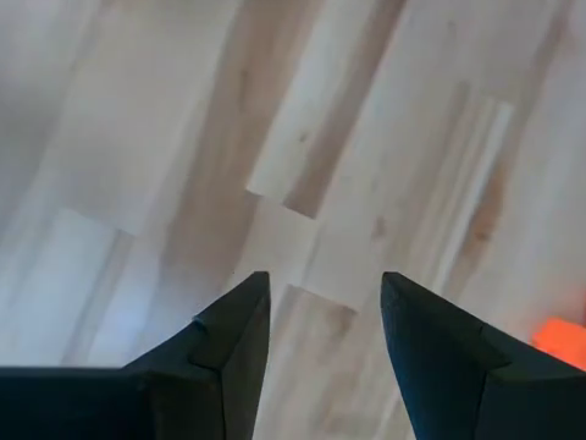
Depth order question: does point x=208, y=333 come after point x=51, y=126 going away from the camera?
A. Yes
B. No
B.
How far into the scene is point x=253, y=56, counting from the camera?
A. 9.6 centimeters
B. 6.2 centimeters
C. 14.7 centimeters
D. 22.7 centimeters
D.
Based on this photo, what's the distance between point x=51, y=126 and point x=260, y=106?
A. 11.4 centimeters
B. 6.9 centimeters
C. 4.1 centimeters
A.
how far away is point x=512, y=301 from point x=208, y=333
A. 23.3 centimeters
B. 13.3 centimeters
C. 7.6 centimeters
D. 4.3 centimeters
A.
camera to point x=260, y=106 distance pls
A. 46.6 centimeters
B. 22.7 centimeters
B.
